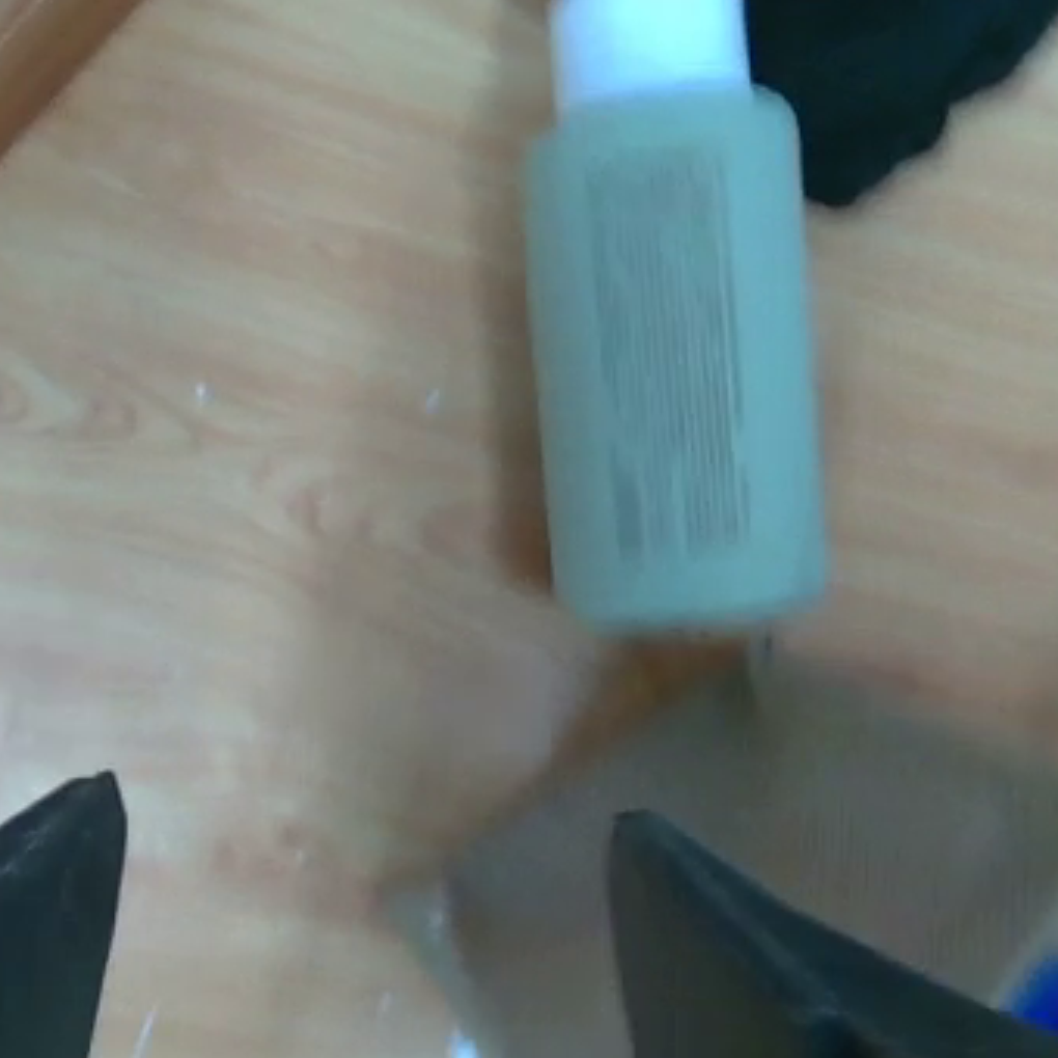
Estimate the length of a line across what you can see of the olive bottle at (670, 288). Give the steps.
True size: about 6.7 cm
Edges: (526, 299), (808, 279)
Size in pixels = sqrt((808 - 526)^2 + (299 - 279)^2) = 283 px
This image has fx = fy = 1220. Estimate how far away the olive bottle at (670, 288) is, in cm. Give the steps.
Distance = focal length * true size / size in pixels = 1220 * 6.7 / 283 = 28.9 cm
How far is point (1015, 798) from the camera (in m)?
0.233
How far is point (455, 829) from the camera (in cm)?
35.5
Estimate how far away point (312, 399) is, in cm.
34.1
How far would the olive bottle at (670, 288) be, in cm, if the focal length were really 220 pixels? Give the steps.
Distance = focal length * true size / size in pixels = 220 * 6.7 / 283 = 5.2 cm
